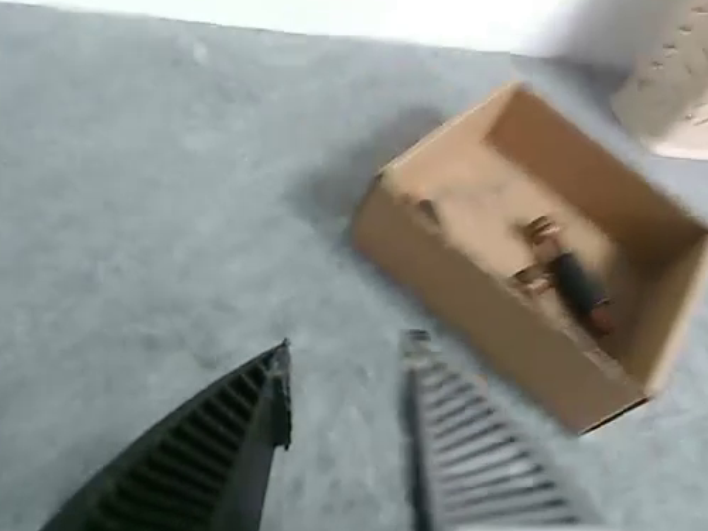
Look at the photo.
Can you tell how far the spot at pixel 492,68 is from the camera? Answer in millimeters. 500 millimeters
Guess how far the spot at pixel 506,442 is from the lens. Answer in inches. 3.7 inches
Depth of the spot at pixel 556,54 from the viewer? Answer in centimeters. 54.7 centimeters
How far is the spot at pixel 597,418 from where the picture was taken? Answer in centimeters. 29.8 centimeters
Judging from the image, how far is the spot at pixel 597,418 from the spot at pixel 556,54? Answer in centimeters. 35.7 centimeters
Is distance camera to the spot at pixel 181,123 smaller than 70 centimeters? yep
